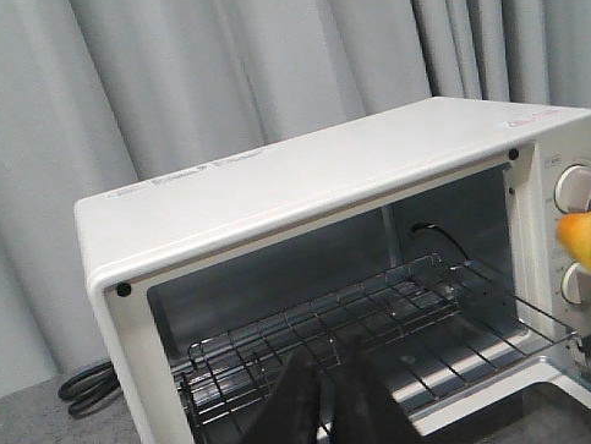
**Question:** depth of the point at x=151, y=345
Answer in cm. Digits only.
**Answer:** 34.2

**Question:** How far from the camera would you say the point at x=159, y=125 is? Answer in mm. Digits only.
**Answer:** 666

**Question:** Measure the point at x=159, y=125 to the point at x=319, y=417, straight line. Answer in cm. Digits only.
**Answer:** 61.0

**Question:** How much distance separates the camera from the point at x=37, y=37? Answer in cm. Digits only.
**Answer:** 57.9

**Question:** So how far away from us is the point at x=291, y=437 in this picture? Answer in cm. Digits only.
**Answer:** 8.1

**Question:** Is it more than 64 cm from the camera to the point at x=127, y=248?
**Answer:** Nope

